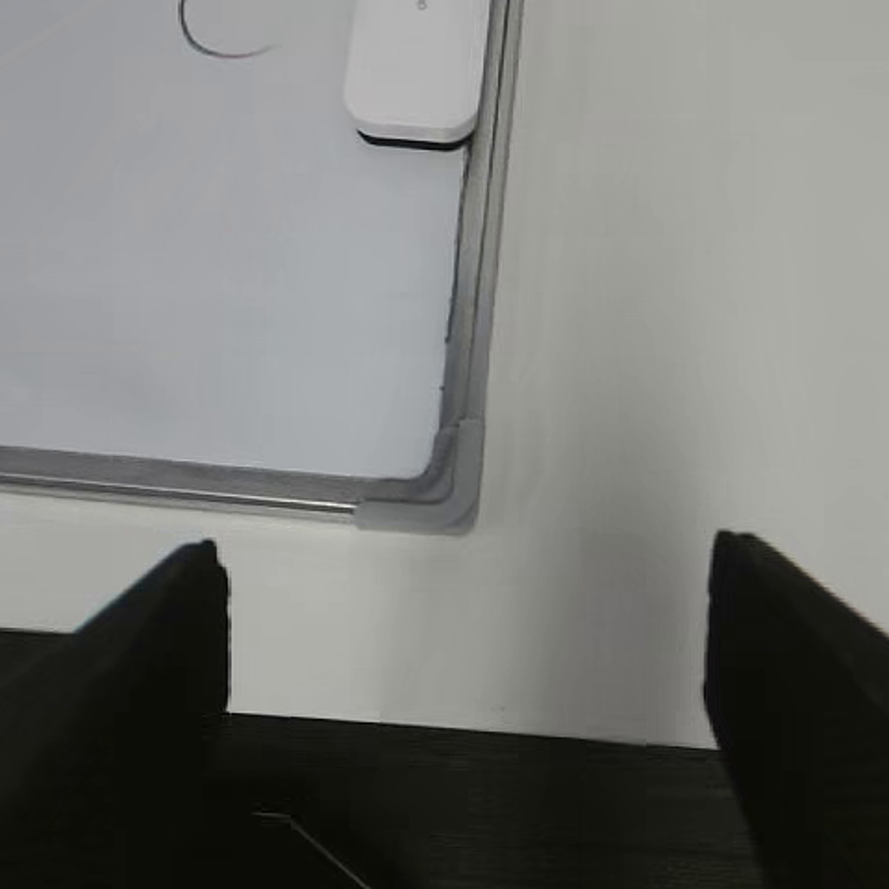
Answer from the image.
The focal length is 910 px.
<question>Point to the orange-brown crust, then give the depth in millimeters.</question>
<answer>not visible</answer>
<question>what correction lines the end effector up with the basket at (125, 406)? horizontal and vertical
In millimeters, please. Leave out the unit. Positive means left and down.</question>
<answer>basket not visible</answer>
